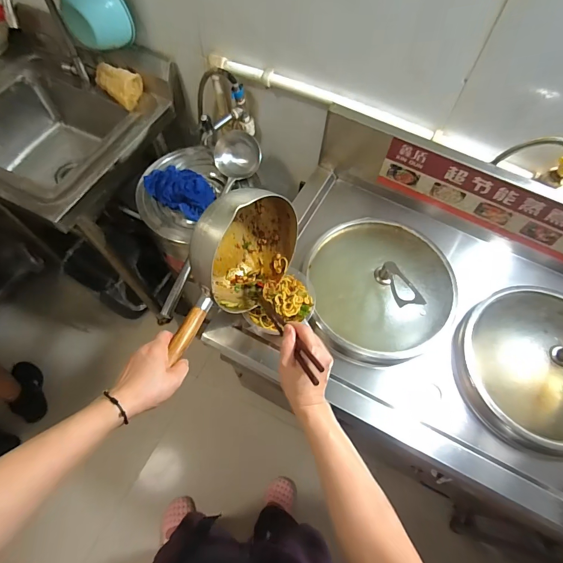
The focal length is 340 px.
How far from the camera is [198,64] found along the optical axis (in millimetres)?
899

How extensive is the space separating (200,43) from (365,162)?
0.471 metres

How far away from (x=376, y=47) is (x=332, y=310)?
51.8 centimetres

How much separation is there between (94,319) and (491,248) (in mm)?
1584

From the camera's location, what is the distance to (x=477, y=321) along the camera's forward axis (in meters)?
0.672

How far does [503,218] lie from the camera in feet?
2.408

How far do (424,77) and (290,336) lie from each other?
570 millimetres

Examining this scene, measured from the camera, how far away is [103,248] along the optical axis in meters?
0.981

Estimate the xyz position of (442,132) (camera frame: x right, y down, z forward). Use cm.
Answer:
(33.6, -30.7, 73.0)

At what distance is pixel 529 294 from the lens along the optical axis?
68.5 centimetres

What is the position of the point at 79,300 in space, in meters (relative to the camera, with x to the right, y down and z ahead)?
(-0.735, 0.076, 1.295)

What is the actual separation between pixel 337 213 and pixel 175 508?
3.549 ft

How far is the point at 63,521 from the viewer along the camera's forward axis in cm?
107.7

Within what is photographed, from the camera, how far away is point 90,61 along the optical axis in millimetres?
970

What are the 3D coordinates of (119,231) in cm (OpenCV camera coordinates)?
(-60.4, -17.9, 134.3)

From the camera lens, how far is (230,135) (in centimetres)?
90.1

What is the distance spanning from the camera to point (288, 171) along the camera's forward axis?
103.0 cm

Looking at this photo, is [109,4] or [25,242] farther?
[25,242]

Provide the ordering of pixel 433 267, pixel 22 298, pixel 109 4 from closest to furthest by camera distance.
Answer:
pixel 433 267, pixel 109 4, pixel 22 298

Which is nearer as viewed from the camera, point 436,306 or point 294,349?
point 294,349

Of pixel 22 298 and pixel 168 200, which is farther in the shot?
pixel 22 298

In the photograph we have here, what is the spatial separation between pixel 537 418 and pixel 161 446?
1.185 metres

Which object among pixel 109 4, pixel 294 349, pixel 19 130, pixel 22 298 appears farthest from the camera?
pixel 22 298
